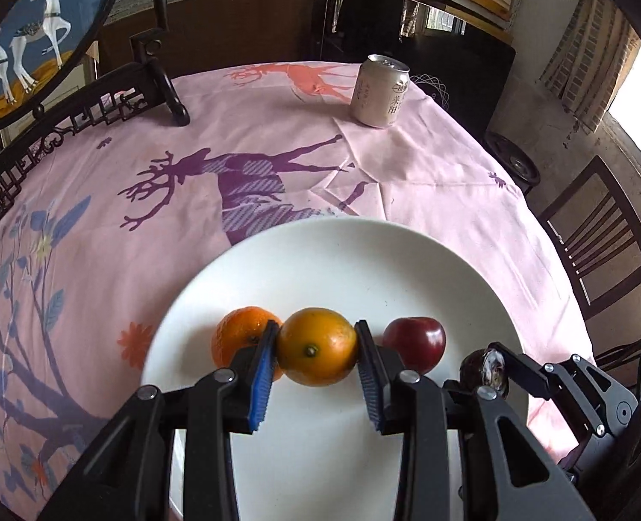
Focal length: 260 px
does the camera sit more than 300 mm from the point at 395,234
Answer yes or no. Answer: no
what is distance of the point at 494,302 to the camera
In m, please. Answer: 0.164
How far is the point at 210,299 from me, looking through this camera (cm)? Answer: 14.4
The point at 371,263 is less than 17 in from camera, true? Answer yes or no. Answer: yes
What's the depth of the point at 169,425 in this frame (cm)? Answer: 6.2
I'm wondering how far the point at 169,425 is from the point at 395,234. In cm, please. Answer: 17.1
